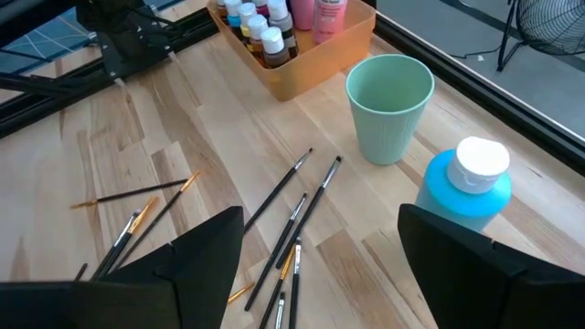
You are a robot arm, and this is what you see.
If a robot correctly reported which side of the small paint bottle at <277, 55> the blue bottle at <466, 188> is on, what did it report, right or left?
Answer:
right
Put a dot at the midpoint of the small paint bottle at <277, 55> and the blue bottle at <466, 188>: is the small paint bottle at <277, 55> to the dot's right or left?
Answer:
left
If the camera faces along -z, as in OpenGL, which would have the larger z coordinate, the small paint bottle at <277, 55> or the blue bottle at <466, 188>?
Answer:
the blue bottle
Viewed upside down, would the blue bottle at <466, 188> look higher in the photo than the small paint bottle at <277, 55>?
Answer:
yes
